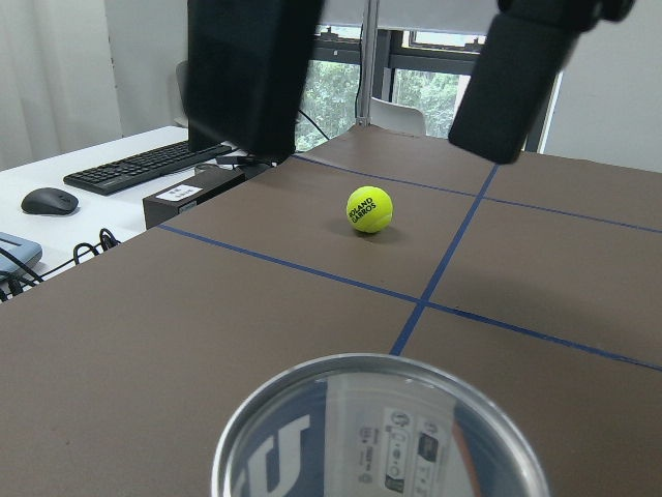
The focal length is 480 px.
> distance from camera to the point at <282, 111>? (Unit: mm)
163 millimetres
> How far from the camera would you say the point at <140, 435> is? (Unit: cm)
37.0 centimetres
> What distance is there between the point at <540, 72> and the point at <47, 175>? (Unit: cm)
125.3 centimetres
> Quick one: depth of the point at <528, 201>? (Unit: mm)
877 millimetres
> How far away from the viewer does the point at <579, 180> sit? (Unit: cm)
99.8 centimetres
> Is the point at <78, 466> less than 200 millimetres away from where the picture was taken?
no
